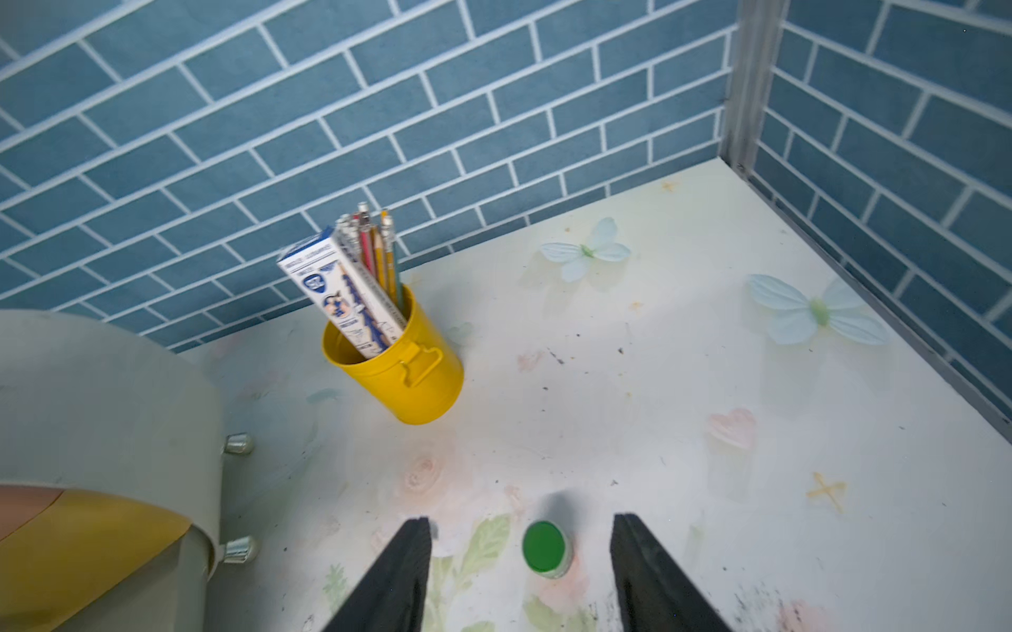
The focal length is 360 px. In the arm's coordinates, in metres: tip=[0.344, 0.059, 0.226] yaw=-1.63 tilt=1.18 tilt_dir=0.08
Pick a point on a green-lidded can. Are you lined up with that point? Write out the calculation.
Green-lidded can: at (546, 543)
Where the gripper would land if lowered straight down: (602, 603)
Gap right in the picture: about -0.031 m
Gap up in the picture: about 0.031 m
Picture right, in the arm's axes = (cos(yaw), sin(yaw)) = (cos(-1.63), sin(-1.63)) = (-0.059, -0.998)
Picture up, in the arm's axes = (-sin(yaw), cos(yaw)) = (0.998, -0.059)
Move = gap right * picture right + gap up * picture up = -0.031 * (-0.059, -0.998) + 0.031 * (0.998, -0.059) = (0.033, 0.029) m
Target = tip + move = (0.344, 0.059) + (0.033, 0.029) = (0.377, 0.088) m
Length of the move = sqrt(0.033^2 + 0.029^2) = 0.044 m
Lined up (within 0.02 m)? 0.044 >= 0.02, so no
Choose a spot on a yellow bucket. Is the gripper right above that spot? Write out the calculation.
Yellow bucket: at (412, 376)
Where the gripper would land if lowered straight down: (602, 603)
Gap right in the picture: about -0.144 m
Gap up in the picture: about 0.159 m
Picture right, in the arm's axes = (cos(yaw), sin(yaw)) = (cos(-1.63), sin(-1.63)) = (-0.059, -0.998)
Picture up, in the arm's axes = (-sin(yaw), cos(yaw)) = (0.998, -0.059)
Move = gap right * picture right + gap up * picture up = -0.144 * (-0.059, -0.998) + 0.159 * (0.998, -0.059) = (0.167, 0.134) m
Target = tip + move = (0.344, 0.059) + (0.167, 0.134) = (0.511, 0.193) m
Length of the move = sqrt(0.167^2 + 0.134^2) = 0.214 m
Lined up (within 0.02 m)? 0.214 >= 0.02, so no
